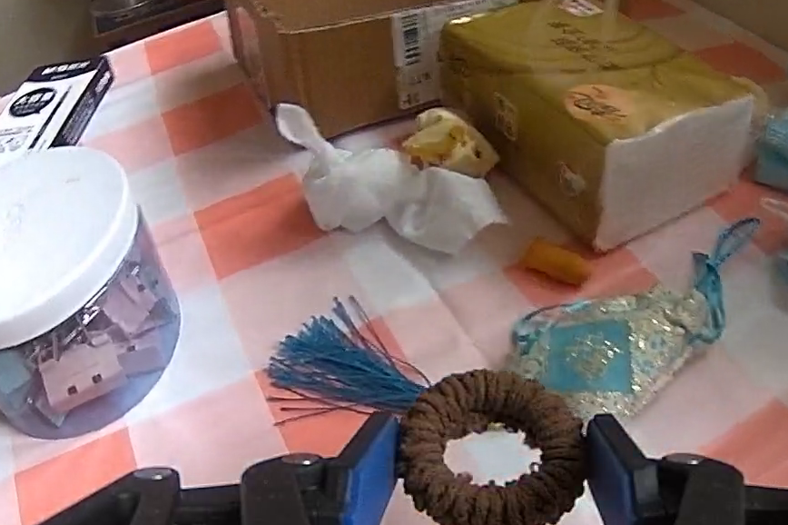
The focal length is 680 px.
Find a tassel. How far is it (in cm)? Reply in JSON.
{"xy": [332, 364], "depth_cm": 25.1}
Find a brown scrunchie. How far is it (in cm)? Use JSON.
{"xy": [468, 401], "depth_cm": 15.4}
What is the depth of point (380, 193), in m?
0.291
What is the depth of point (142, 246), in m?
0.231
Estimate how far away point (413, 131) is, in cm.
36.6
